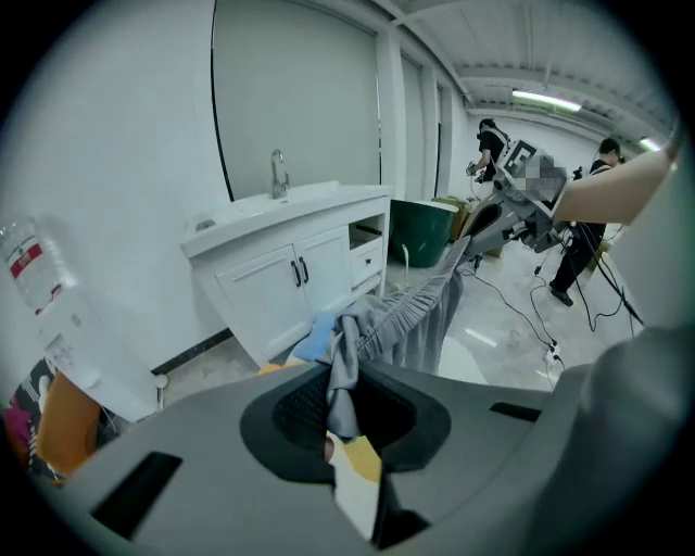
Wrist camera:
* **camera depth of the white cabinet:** 25.3 in
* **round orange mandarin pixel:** not visible
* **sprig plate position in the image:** not in this picture
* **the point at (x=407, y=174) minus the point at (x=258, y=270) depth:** 51.0 in
